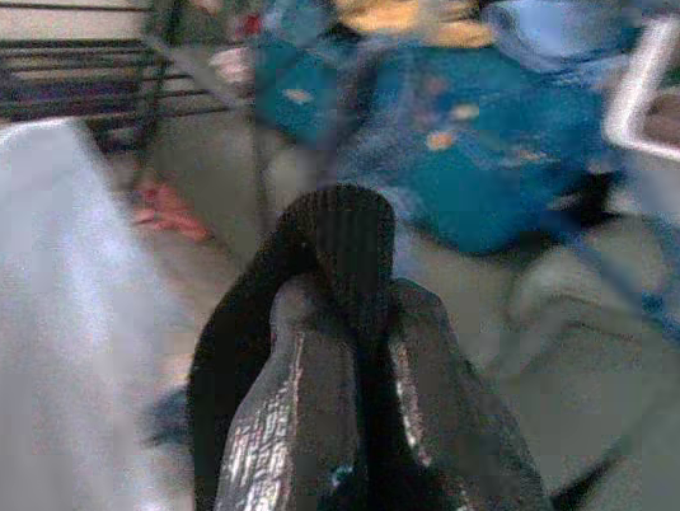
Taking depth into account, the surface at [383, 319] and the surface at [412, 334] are 0.2 inches apart.
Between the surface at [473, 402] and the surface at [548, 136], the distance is 25.4 inches.
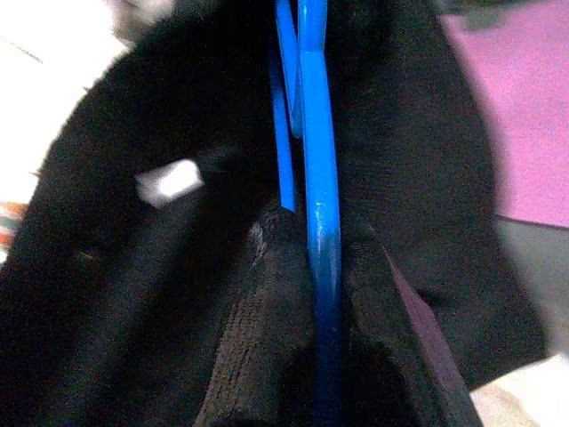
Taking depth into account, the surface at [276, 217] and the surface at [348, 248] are 0.7 inches apart.
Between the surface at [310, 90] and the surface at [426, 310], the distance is 2.0 inches.
